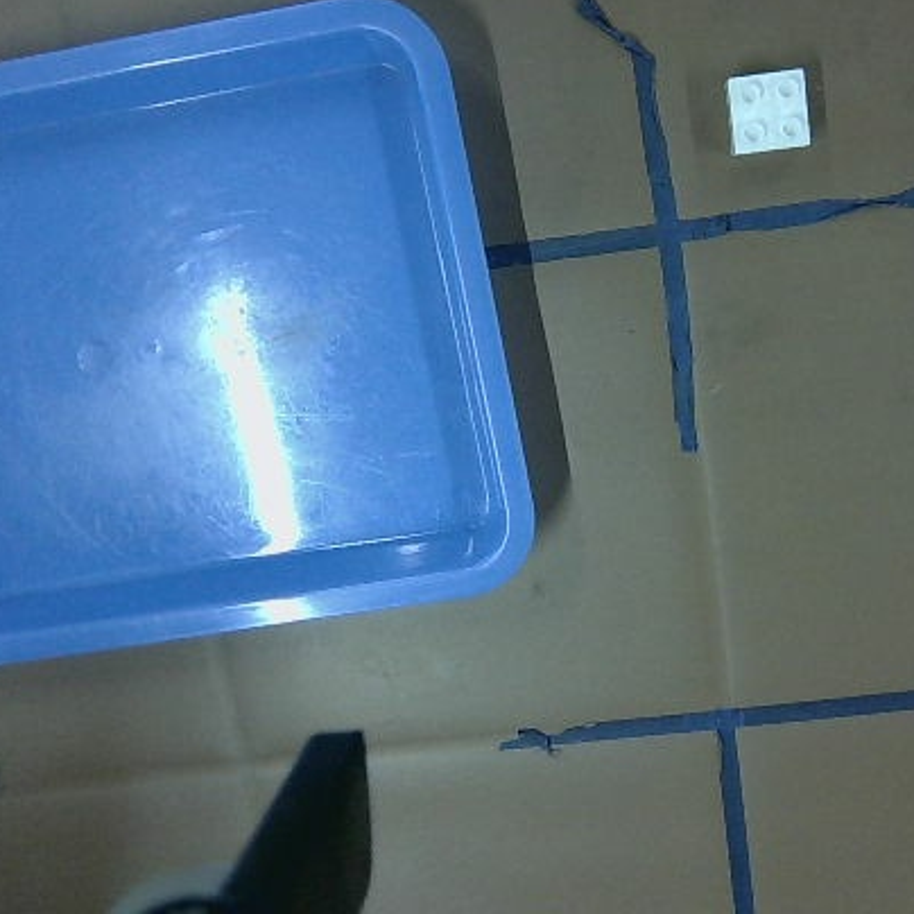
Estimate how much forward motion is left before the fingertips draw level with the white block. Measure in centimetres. 29.2 centimetres
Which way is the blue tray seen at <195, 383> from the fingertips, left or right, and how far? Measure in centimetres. 20.4 centimetres left
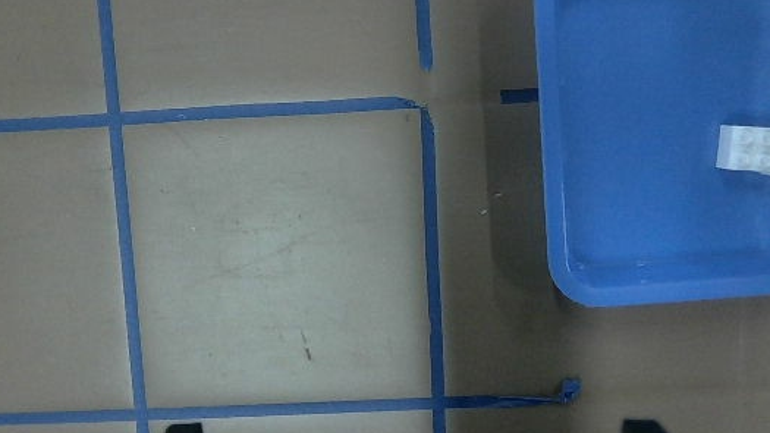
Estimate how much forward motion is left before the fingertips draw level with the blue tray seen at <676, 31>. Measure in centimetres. 36.4 centimetres
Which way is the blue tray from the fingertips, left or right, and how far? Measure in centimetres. 21.8 centimetres right
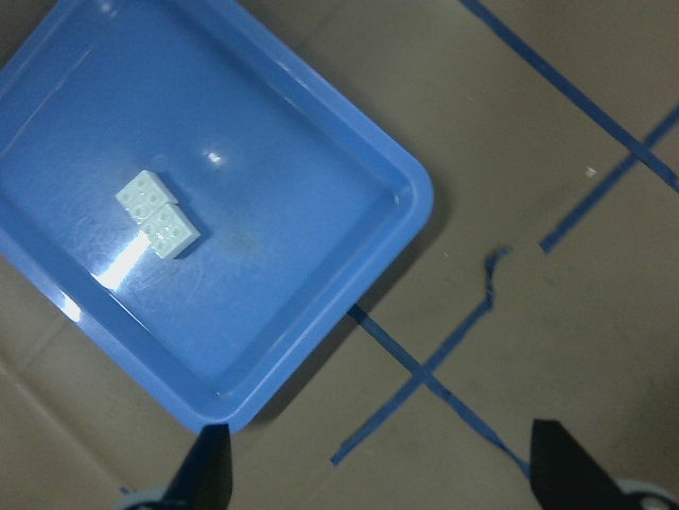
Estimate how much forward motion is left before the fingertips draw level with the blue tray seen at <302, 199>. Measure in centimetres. 24.5 centimetres
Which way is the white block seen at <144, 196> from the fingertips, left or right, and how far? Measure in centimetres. 16.8 centimetres left
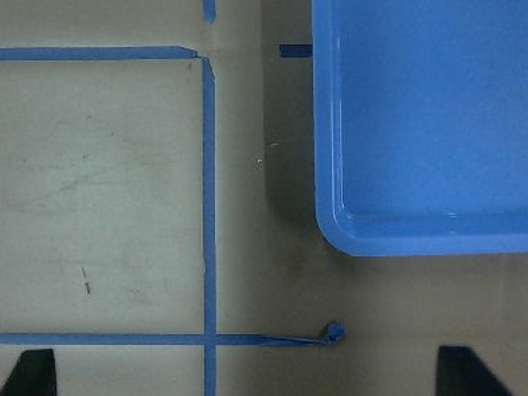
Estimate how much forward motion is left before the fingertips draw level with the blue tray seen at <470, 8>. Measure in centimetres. 33.6 centimetres
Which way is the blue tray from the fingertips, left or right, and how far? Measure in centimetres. 19.3 centimetres right
